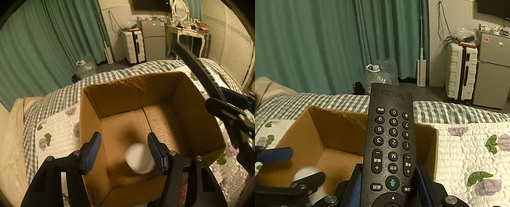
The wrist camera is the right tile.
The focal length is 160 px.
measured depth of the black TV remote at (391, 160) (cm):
10.8
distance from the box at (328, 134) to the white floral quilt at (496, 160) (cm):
32.4
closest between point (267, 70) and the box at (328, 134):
box at (328, 134)
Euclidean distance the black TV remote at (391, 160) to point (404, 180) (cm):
1.7
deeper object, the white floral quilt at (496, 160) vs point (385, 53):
point (385, 53)
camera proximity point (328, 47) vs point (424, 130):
point (424, 130)
